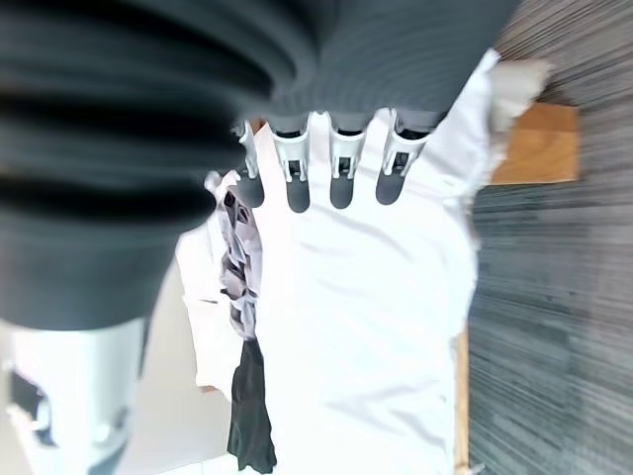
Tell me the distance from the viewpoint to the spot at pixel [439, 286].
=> about 46.4 cm
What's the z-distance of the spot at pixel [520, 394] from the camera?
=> about 76.8 cm
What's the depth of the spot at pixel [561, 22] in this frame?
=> about 55.5 cm
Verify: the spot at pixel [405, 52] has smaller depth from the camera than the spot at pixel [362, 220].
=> yes
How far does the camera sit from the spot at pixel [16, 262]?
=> about 9.7 cm
